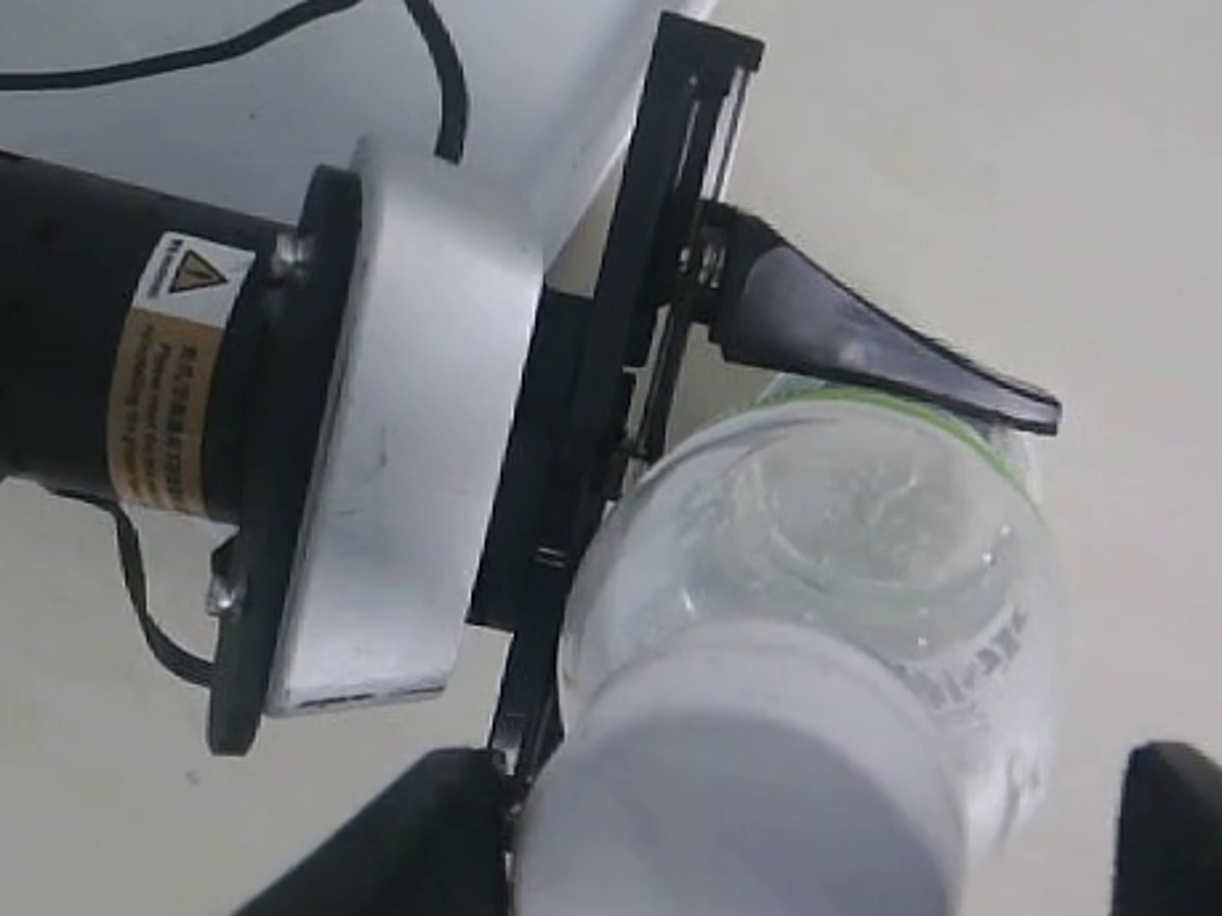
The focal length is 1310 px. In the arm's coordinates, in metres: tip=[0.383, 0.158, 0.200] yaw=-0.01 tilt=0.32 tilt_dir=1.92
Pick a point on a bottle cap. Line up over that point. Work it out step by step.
Bottle cap: at (741, 914)
Spot straight below the gripper: (817, 845)
Gap right in the picture: about -0.005 m
Gap up in the picture: about -0.003 m
Picture right, in the arm's axes = (cos(yaw), sin(yaw)) = (cos(-0.01), sin(-0.01)) = (1.000, -0.010)
Picture up, in the arm's axes = (-sin(yaw), cos(yaw)) = (0.010, 1.000)
Move = gap right * picture right + gap up * picture up = -0.005 * (1.000, -0.010) + (-0.003) * (0.010, 1.000) = (-0.005, -0.003) m
Goal = tip + move = (0.383, 0.158) + (-0.005, -0.003) = (0.378, 0.155) m
Distance to move = sqrt((-0.005)^2 + (-0.003)^2) = 0.006 m
Lined up already (within 0.02 m)? 0.006 < 0.02, so yes
